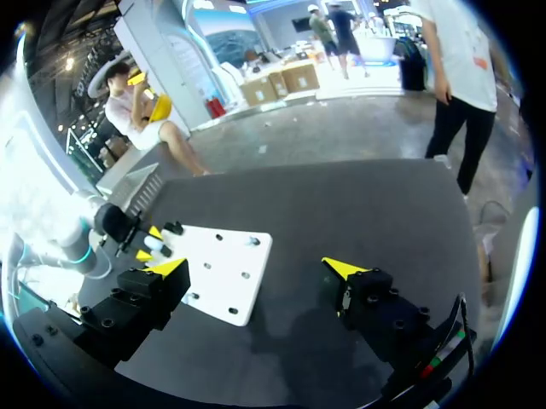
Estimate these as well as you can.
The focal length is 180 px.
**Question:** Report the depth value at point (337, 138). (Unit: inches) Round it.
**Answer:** Roughly 63 inches

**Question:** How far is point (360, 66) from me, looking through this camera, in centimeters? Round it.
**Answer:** Roughly 245 centimeters

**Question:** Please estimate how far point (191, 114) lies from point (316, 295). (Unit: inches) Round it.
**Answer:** Roughly 144 inches

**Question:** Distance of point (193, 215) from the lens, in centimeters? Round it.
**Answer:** Roughly 42 centimeters

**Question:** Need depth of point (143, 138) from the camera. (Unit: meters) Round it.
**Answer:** Roughly 1.09 meters

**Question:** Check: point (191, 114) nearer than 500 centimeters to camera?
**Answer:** Yes

